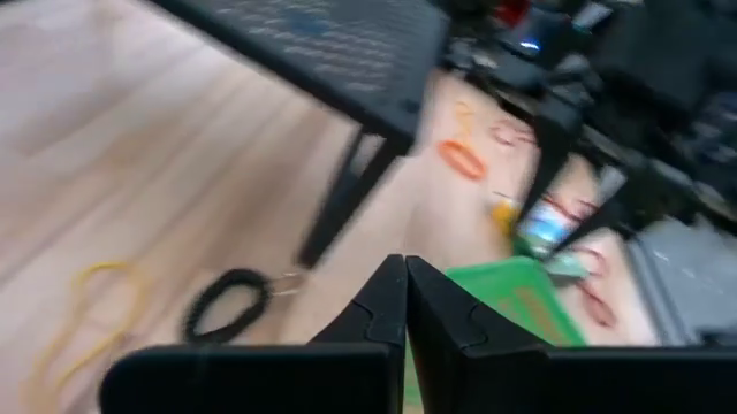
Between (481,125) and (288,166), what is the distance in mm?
350

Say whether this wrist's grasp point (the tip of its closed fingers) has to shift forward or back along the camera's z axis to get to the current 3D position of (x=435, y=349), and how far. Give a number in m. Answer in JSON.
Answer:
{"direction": "back", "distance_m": 0.039}

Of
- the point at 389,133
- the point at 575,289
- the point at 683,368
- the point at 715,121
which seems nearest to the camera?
the point at 683,368

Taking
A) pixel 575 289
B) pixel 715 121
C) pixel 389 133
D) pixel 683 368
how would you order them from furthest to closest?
pixel 575 289 > pixel 715 121 > pixel 389 133 > pixel 683 368

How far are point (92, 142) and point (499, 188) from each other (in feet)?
1.347

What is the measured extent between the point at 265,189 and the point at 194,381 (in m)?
0.267

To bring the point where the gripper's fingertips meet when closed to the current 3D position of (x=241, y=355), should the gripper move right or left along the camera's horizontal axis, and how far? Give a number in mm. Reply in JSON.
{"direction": "left", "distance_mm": 22}

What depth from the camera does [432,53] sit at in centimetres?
25.2

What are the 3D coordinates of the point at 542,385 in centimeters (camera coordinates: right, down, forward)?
(1.7, 1.7, 3.6)

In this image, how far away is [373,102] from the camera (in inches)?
6.79

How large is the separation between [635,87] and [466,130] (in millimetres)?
343

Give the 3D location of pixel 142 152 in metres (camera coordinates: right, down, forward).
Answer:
(-0.161, -0.041, 0.260)

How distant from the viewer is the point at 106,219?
220mm

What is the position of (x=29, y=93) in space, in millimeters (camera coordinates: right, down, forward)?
(-229, -78, 247)

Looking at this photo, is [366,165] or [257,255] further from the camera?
[257,255]

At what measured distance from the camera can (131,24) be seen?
0.337m

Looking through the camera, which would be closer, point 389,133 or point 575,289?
point 389,133

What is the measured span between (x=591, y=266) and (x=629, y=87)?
0.326 meters

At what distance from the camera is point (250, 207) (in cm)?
27.4

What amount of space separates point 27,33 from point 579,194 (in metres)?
0.662

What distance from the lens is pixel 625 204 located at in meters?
0.207

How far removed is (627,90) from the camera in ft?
0.641

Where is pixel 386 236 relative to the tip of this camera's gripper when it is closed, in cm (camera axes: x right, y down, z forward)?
(0.3, 0.3, 21.2)

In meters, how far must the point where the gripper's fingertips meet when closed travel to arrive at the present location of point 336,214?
0.115

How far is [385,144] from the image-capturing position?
178mm

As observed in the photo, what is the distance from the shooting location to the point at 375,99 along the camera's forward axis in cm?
17.6
